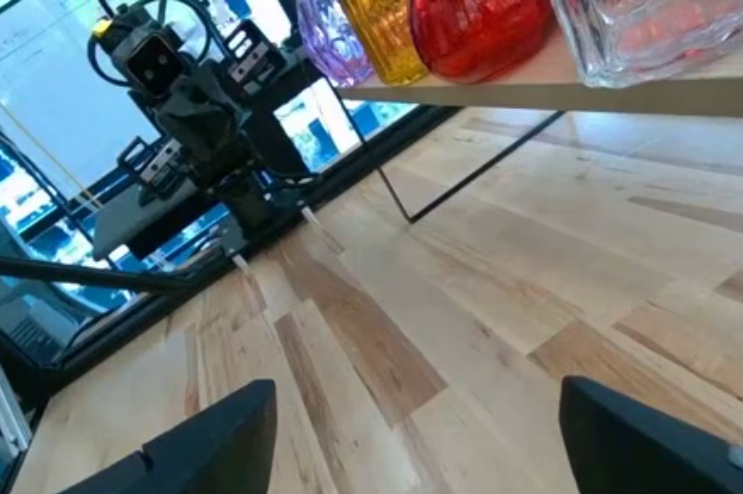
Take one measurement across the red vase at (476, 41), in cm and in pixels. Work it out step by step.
Real span ~ 5.9 cm
Opposite edges: (414, 41), (543, 41)
Apparent span = 543 - 414 = 129 px
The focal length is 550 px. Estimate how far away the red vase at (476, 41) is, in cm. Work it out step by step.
Distance = focal length * real span / apparent span = 550 * 5.9 / 129 = 25.2 cm
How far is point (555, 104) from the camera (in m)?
0.204
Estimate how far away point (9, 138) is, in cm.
291.3
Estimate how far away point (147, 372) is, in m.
0.605
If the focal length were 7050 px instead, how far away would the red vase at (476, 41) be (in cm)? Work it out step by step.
Distance = focal length * real span / apparent span = 7050 * 5.9 / 129 = 322.4 cm
